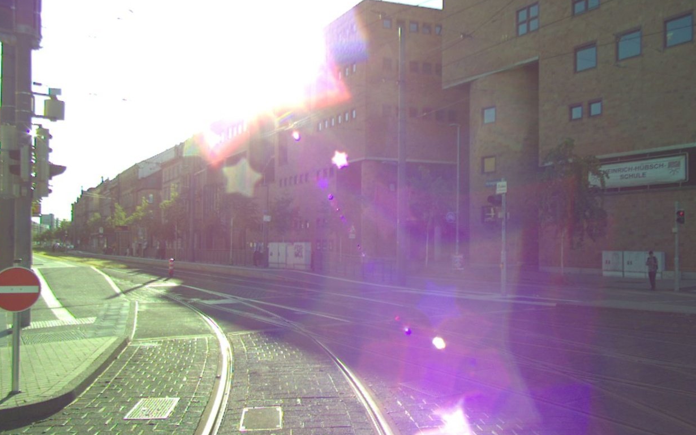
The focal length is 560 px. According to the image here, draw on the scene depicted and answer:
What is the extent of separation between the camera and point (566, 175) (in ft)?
88.8

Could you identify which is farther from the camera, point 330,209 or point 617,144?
point 330,209

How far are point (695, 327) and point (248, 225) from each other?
52.5m

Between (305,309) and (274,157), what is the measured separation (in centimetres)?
5292

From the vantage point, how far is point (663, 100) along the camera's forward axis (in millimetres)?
29065

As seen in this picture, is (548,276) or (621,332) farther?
(548,276)

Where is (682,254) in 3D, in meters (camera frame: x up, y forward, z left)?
(-1.80, 28.06, -16.65)

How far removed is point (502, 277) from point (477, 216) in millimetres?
8498

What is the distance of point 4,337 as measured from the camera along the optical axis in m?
8.99

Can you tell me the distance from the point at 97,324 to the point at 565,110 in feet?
100

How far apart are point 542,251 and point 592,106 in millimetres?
8884

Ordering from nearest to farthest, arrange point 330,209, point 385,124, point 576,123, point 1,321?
point 1,321 → point 576,123 → point 330,209 → point 385,124

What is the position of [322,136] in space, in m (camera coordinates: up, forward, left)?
(7.22, 52.06, 2.31)

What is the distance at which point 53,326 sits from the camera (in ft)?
32.8

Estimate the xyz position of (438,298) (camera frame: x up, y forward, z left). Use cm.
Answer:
(-224, 1588, -255)

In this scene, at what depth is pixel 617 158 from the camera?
31.7m

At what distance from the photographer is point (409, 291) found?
59.4 feet

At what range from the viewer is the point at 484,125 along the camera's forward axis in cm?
3894

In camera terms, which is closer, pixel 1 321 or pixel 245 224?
pixel 1 321

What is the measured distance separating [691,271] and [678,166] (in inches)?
202

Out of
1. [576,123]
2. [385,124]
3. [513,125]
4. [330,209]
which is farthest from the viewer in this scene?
[385,124]

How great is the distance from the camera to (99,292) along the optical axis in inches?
675

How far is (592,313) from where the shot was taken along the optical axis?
490 inches
